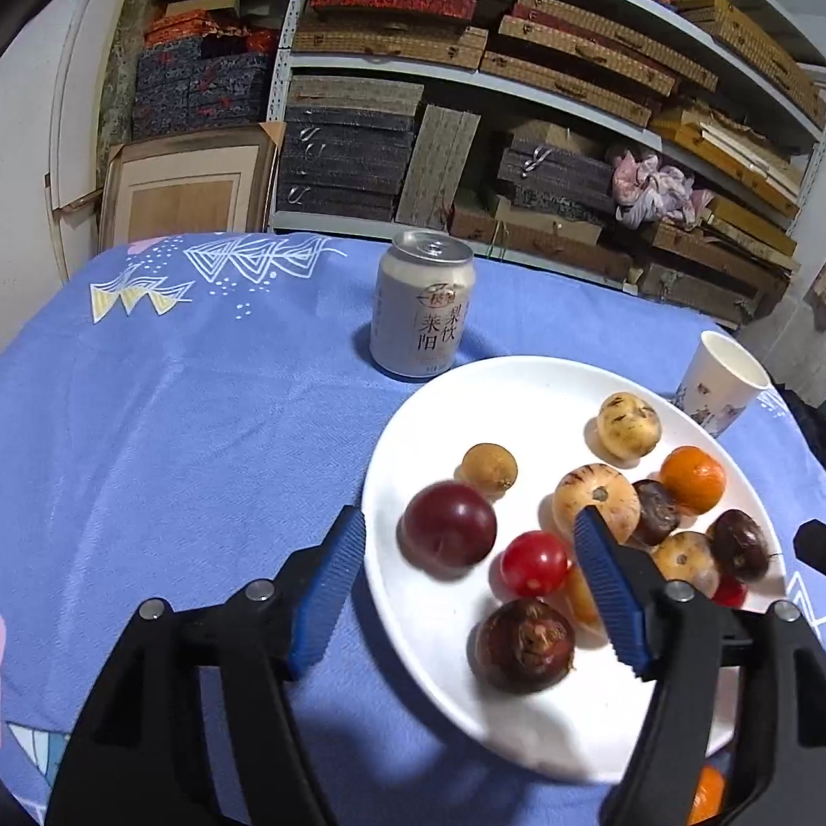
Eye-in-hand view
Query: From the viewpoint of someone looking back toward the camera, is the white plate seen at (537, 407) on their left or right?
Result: left
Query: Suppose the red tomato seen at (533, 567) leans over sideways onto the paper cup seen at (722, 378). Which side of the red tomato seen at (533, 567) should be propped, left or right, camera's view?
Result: right
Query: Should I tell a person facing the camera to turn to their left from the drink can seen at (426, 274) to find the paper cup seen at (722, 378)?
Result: yes
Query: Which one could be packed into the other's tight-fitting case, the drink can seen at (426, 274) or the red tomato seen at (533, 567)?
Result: the red tomato
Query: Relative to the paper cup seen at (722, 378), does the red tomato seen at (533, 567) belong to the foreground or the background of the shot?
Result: the foreground
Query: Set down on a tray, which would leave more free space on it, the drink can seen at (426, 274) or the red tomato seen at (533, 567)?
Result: the red tomato
